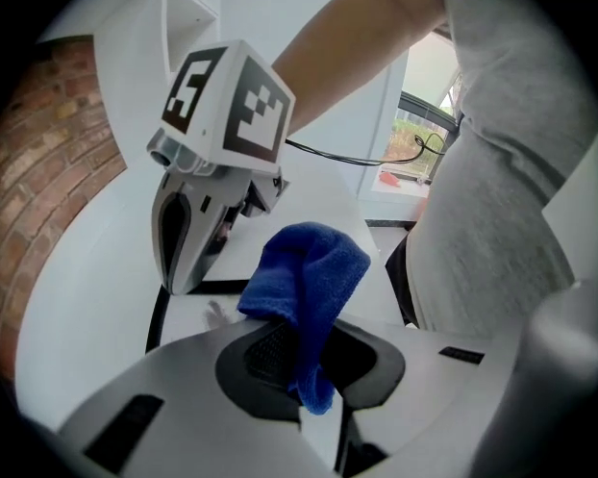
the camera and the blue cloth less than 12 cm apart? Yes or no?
Yes.
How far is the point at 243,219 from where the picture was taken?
20.8 cm.
